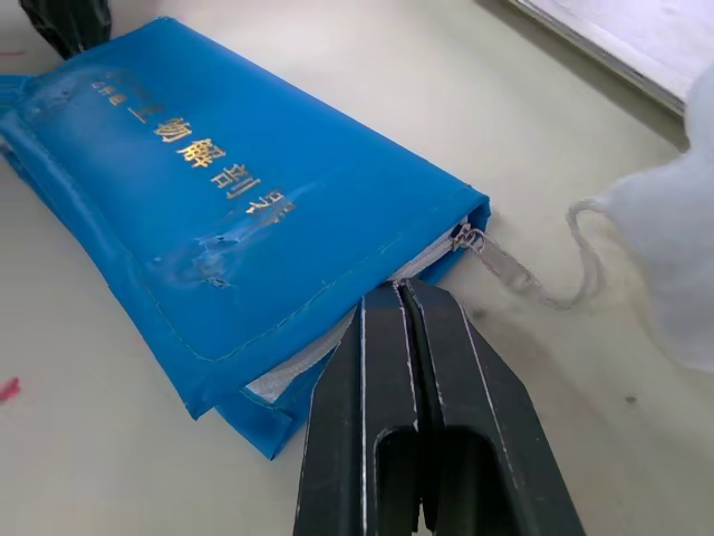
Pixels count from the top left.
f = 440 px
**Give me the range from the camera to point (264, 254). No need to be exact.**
10 cm

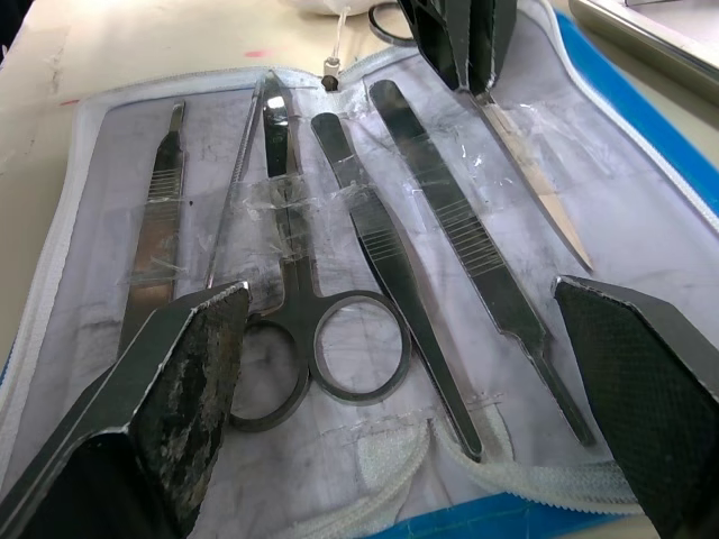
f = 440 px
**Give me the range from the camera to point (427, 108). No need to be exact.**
15 cm

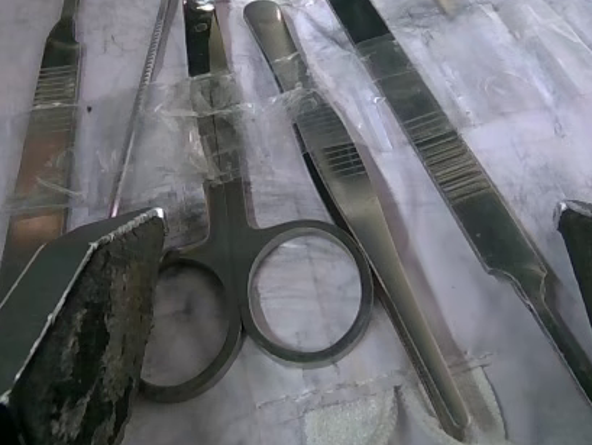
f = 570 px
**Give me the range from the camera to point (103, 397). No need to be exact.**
7 cm

